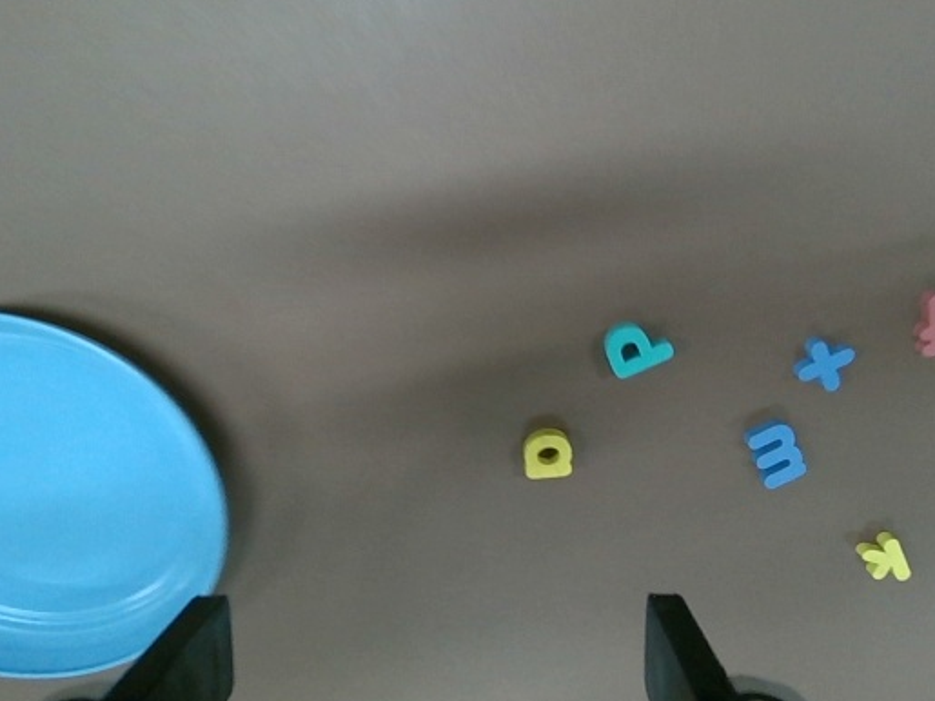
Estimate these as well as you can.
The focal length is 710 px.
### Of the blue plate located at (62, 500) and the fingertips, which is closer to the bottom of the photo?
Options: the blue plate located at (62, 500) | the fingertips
the fingertips

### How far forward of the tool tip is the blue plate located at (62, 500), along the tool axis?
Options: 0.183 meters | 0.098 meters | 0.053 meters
0.183 meters

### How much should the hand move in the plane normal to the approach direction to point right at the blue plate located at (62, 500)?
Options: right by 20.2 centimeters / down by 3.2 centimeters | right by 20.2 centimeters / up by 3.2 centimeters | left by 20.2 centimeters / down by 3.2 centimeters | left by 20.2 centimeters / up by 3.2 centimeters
left by 20.2 centimeters / down by 3.2 centimeters

